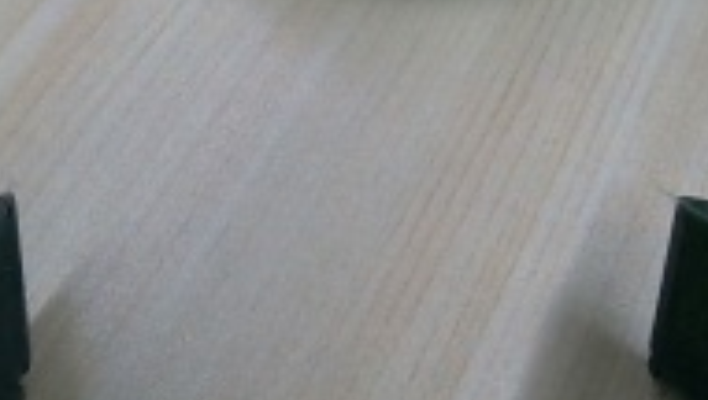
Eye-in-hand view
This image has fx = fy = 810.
(1) Could you tell me how far apart the point at 205,24 and the point at 79,124 really are? I need it in cm.
Solution: 2.6
(2) So is the point at 131,79 further from the camera than 28 centimetres, would you say? Yes or no?
Solution: No.
(3) distance from camera to the point at 420,309? I need it in cm.
Solution: 10.8
(4) What's the spatial distance between the point at 546,227 and the point at 261,105? I need it in cm.
Solution: 4.5
(5) how far between the point at 131,79 and the point at 420,309
I need it in cm.
Solution: 5.5
(6) Is the point at 546,227 less than 20 centimetres away from where the picture was taken? Yes or no?
Solution: Yes.
(7) If I'm looking through this camera, how far away is the point at 79,124? I need it in cm.
Solution: 11.6
(8) Need depth of the point at 624,268 from the camera. I need it in cm.
Solution: 11.4
